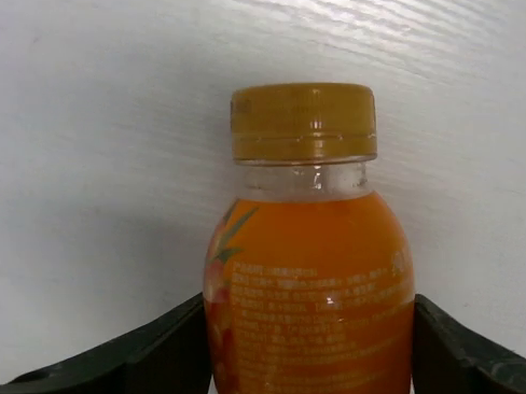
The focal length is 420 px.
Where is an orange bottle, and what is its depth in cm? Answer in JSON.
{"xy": [308, 349], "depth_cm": 10.3}
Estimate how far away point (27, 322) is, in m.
0.162
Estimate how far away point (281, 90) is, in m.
0.101
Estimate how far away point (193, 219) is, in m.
0.152
